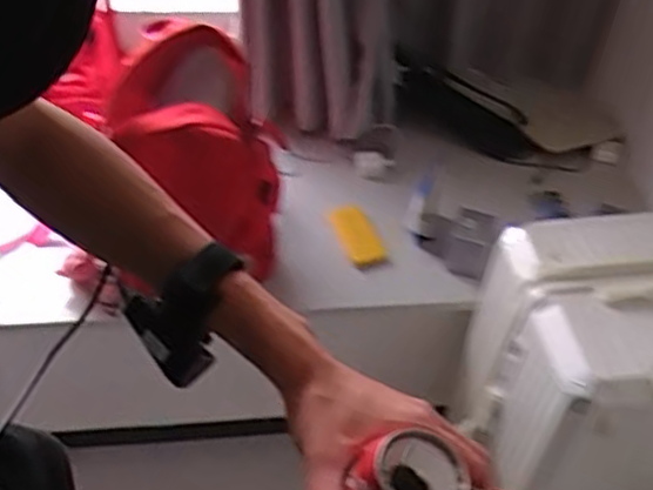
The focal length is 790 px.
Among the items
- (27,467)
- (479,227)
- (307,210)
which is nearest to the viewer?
(27,467)

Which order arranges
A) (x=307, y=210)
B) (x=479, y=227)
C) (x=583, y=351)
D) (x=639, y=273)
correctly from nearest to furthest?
(x=583, y=351) → (x=639, y=273) → (x=479, y=227) → (x=307, y=210)

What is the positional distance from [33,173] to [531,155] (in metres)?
1.409

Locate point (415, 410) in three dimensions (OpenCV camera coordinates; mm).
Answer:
(56, 104, 495)

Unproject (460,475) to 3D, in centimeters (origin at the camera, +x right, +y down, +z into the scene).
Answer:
(7.7, 13.1, 44.9)

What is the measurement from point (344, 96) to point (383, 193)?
0.727 ft

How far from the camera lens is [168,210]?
533mm

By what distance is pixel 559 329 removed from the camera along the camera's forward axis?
109.9cm

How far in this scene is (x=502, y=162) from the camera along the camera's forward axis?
5.832 ft

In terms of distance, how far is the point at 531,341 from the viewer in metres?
1.151

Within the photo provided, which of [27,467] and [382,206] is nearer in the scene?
[27,467]

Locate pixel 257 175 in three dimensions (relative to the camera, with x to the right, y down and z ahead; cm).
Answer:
(-12.7, -12.9, 146.6)

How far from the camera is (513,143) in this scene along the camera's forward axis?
1.782 m

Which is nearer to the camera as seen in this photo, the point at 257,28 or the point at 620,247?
the point at 620,247

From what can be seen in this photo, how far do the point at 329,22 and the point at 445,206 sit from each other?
0.436 meters

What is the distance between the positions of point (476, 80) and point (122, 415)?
119.4 centimetres

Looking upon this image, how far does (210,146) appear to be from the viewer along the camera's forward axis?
57.12 inches

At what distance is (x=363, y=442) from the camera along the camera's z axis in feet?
1.571

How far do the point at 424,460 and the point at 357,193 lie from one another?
4.116 feet

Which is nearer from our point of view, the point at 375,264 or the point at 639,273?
the point at 639,273

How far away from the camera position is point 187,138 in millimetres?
1457

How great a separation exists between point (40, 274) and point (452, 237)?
0.782 meters

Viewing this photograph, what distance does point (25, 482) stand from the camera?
59.8cm
